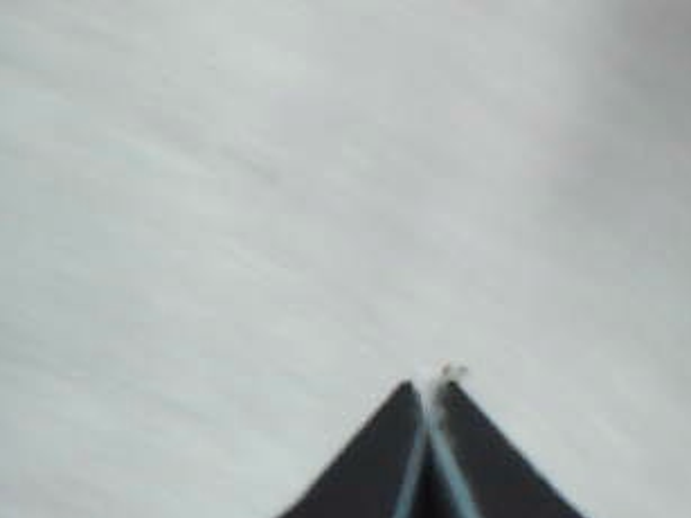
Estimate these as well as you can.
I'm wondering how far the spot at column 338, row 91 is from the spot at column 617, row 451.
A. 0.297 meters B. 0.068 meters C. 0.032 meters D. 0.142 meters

D. 0.142 meters

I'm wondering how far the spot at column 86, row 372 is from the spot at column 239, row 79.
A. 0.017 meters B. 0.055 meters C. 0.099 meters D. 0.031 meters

C. 0.099 meters

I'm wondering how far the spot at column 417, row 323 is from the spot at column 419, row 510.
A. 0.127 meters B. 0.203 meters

B. 0.203 meters

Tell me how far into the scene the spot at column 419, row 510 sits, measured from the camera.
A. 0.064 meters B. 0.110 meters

B. 0.110 meters

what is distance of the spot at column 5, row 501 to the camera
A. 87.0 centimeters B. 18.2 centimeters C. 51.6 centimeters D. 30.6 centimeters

D. 30.6 centimeters

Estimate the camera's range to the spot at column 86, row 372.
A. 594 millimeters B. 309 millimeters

B. 309 millimeters

